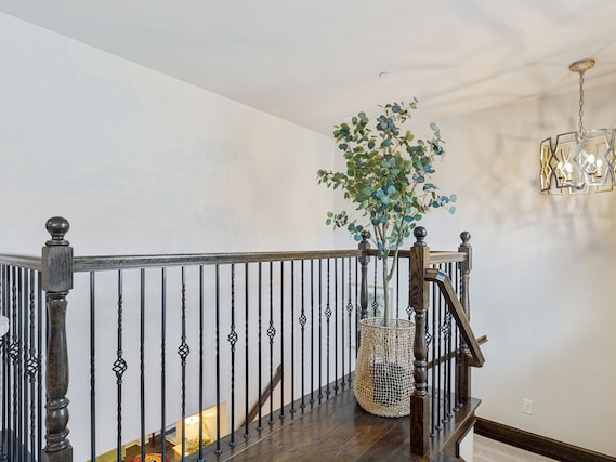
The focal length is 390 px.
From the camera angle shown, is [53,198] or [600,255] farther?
[600,255]

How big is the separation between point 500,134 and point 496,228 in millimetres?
864

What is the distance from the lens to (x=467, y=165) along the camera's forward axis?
3.72 m

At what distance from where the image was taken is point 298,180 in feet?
13.6

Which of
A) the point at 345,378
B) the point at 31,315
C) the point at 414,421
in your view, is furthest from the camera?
the point at 345,378

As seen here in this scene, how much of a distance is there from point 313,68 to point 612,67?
82.8 inches

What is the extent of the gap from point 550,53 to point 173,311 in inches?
125

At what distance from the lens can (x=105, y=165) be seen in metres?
2.60

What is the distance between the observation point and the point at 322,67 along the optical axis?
278cm

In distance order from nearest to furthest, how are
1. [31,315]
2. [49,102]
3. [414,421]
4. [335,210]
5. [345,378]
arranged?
1. [31,315]
2. [414,421]
3. [49,102]
4. [345,378]
5. [335,210]

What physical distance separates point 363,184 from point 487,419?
8.57 ft

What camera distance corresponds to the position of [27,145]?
7.49 ft

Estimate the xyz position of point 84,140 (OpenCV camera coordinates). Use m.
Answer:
(-1.42, -0.58, 2.51)

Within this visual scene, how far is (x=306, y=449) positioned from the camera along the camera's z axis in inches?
78.4

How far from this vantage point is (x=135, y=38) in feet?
7.92

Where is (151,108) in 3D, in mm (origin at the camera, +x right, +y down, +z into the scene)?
(-1142, -892, 2853)

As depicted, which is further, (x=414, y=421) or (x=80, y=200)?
(x=80, y=200)

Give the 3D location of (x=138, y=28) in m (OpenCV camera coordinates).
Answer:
(-1.00, -1.19, 2.30)

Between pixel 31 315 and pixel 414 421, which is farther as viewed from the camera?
pixel 414 421

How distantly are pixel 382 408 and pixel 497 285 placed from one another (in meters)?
1.82

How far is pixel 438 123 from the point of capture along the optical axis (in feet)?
12.8

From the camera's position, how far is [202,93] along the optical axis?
319cm

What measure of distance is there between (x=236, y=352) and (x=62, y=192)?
1.91 meters
